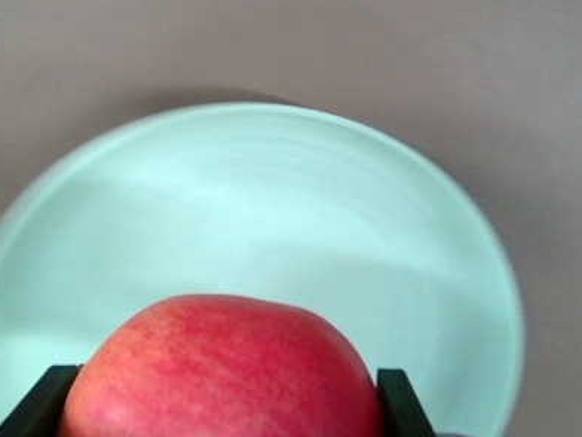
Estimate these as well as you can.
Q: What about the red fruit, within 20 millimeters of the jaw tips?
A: No
